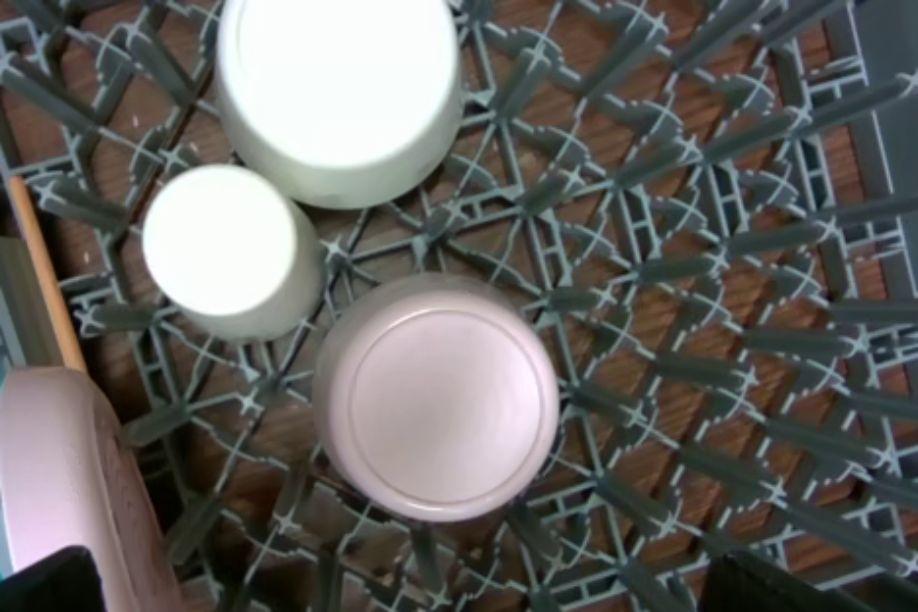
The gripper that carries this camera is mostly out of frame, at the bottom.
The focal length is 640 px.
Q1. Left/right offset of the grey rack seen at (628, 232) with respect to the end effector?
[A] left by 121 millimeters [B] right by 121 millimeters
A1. [B] right by 121 millimeters

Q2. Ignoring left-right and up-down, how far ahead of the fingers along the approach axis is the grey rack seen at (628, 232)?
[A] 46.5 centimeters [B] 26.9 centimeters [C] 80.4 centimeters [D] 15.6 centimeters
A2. [B] 26.9 centimeters

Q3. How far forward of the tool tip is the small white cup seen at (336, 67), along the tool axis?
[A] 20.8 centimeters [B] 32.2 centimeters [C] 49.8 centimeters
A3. [A] 20.8 centimeters

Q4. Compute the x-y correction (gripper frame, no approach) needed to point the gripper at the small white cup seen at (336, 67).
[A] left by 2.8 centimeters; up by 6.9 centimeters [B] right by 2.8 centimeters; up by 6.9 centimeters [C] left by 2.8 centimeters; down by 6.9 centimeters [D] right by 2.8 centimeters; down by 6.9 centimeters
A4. [A] left by 2.8 centimeters; up by 6.9 centimeters

